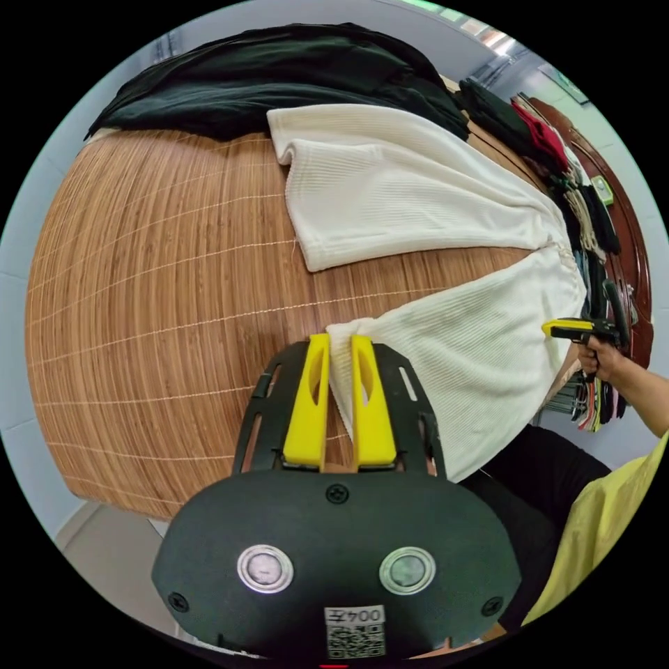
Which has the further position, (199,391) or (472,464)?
(472,464)

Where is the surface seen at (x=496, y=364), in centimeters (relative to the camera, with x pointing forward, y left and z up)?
(20.7, -21.1, -3.1)

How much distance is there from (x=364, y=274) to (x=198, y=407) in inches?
8.02

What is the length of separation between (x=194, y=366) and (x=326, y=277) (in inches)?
5.81

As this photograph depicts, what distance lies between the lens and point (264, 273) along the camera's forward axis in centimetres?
16.4

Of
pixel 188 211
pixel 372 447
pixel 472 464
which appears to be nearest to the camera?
pixel 372 447

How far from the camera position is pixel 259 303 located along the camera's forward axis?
0.537 feet

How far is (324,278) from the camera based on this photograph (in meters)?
0.177

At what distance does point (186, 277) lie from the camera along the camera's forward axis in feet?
0.482

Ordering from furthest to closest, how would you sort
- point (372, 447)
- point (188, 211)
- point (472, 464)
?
point (472, 464) > point (188, 211) > point (372, 447)

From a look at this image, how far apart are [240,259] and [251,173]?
110mm

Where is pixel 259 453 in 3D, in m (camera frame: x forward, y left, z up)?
(0.061, 0.028, -0.041)

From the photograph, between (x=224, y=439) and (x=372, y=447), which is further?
(x=224, y=439)

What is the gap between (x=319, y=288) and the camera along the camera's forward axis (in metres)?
0.176

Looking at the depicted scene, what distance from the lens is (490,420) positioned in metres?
0.211

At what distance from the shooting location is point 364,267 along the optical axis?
0.185 m

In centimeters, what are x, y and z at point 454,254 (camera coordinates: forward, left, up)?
(21.0, -15.1, 11.1)

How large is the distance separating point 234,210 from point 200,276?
0.248 ft

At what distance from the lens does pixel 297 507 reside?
0.139 feet

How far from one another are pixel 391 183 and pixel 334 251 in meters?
0.134

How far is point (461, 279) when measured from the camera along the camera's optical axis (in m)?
0.212

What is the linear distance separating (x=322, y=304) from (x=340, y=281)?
0.094ft
